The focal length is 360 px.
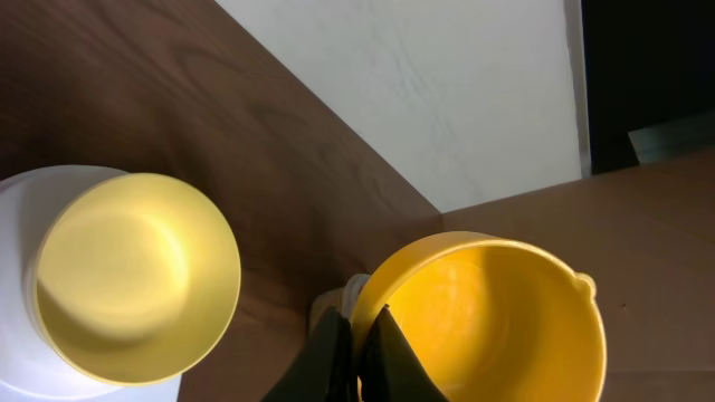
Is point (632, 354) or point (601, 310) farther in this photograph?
point (601, 310)

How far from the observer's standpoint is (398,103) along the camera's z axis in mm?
610

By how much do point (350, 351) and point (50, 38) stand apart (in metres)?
0.326

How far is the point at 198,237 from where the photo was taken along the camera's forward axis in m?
0.260

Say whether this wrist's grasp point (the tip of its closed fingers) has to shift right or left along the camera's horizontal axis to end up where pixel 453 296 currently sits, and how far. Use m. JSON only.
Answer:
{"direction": "right", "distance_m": 0.034}

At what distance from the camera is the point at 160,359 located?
0.712ft

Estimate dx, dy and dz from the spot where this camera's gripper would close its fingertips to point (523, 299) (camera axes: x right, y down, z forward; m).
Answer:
(0.059, 0.002, 0.034)

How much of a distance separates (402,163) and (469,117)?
0.619 ft

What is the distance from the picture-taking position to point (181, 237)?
26.0cm

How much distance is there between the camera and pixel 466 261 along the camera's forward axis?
4.93 inches

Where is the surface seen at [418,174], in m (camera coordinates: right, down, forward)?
(0.133, -0.061, 0.843)

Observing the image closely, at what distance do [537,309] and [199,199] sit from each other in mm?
210

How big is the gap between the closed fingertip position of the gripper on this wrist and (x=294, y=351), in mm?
350

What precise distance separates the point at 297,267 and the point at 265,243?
6.0 cm

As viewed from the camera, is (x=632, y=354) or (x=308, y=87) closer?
(x=308, y=87)

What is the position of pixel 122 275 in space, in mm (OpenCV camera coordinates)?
(-153, 48, 231)

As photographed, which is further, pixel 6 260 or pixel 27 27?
pixel 27 27

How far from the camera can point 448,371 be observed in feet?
0.437

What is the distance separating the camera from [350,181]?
614 mm

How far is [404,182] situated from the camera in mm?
848

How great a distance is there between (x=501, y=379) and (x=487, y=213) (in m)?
0.875

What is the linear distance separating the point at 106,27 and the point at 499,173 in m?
0.772

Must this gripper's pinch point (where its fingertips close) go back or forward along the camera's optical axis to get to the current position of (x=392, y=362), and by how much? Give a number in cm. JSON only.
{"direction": "back", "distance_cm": 3.0}

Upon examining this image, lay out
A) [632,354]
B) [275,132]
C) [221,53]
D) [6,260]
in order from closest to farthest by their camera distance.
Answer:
[6,260] → [221,53] → [275,132] → [632,354]

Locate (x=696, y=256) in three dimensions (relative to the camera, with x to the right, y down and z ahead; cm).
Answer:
(63.1, 10.4, 67.5)

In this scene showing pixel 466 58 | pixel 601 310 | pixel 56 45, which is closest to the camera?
pixel 56 45

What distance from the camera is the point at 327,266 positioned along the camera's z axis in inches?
19.79
